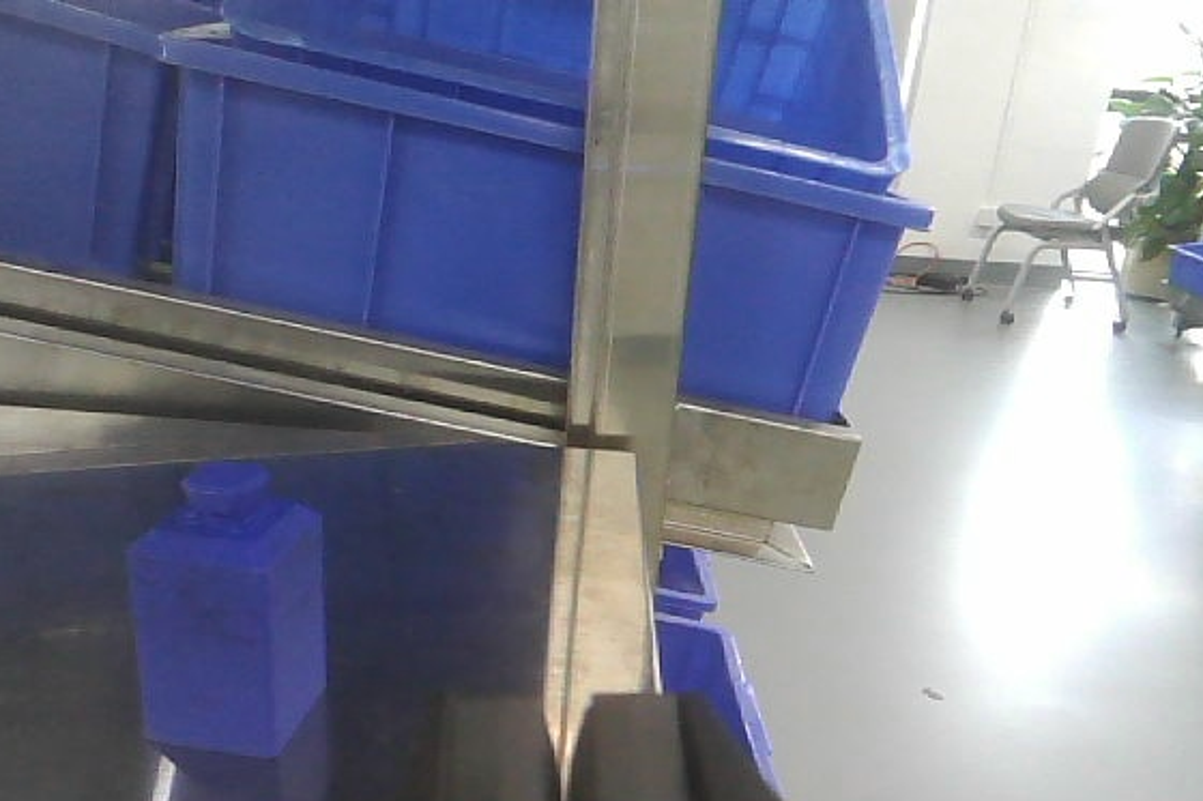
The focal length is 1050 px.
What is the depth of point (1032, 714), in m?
1.70
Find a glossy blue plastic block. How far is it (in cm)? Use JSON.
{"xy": [699, 653], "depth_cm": 124.0}
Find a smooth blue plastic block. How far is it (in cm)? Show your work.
Position in the image: (226, 574)
Edges: (222, 462), (233, 752)
Size in the image = √((233 - 222)² + (752 - 462)²) = 290 px
Physical size ≈ 9.2 cm
Distance from the camera = focal length × physical size / size in the image = 1050 × 9.2 / 290 = 33.3 cm
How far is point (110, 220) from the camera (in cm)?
71.0
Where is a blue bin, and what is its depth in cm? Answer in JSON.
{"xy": [24, 108], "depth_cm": 67.8}
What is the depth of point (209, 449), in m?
0.58
